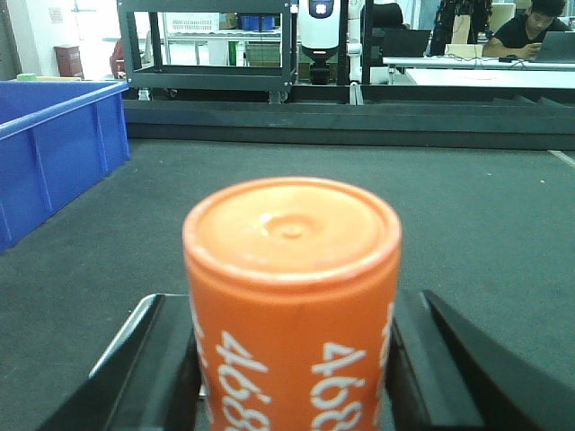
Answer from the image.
Query: How far apart, point to point, are the conveyor belt at pixel (485, 224) and the orange capacitor at pixel (291, 304)? [meters] No need to be exact.
Result: 0.71 metres.
Query: What's the additional depth of the conveyor belt at pixel (485, 224) compared with the spot at pixel (362, 208)? [meters] No need to be exact.
Result: 0.62 metres.
Query: am i right that the spot at pixel (123, 83) is further from camera than the orange capacitor at pixel (291, 304)
Result: Yes.
Query: For this image, determine the depth of the spot at pixel (140, 354). [meters] No need to be exact.
Result: 0.08 metres.
